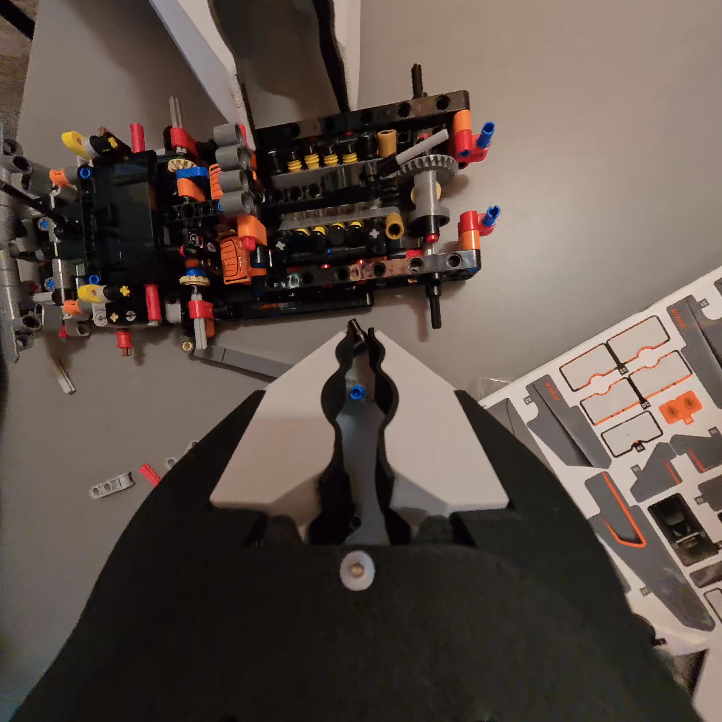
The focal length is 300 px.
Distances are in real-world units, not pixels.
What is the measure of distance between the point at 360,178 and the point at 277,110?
80 millimetres

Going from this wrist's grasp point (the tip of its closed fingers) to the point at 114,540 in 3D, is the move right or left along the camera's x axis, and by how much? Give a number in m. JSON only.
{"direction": "left", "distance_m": 0.150}

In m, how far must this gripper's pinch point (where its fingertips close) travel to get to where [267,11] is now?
0.176

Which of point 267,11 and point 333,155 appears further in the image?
point 267,11

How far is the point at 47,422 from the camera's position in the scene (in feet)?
0.610

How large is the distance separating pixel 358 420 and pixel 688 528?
6.37 inches

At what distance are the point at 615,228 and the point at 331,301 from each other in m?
0.138

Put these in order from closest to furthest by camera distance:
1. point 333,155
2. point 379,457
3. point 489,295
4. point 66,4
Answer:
point 379,457, point 333,155, point 489,295, point 66,4

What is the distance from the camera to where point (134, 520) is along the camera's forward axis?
0.060 metres

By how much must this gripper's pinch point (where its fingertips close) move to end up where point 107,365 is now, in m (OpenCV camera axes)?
(-0.151, 0.018, 0.027)

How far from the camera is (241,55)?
162 mm

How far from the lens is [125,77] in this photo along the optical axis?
171 millimetres

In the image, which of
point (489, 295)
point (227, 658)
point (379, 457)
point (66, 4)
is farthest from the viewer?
point (66, 4)

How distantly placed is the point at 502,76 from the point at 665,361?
0.508 ft

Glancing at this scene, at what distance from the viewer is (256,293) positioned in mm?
144

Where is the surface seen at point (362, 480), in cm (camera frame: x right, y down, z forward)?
(0.1, 6.4, 16.2)

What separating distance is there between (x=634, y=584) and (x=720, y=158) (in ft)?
0.656

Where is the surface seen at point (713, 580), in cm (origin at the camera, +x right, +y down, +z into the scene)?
(16.2, 10.1, 14.0)

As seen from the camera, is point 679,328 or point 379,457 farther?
point 679,328

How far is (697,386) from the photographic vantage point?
13.8cm

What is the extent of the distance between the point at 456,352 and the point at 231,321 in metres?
0.123

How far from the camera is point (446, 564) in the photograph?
5.0 centimetres

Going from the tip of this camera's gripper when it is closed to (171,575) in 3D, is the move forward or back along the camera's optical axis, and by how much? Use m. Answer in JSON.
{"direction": "back", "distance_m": 0.101}

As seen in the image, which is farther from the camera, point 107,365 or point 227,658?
point 107,365

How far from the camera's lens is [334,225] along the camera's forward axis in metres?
0.129

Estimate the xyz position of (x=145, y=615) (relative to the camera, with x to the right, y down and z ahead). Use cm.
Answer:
(-3.2, 3.7, 4.4)

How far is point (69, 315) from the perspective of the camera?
0.159 m
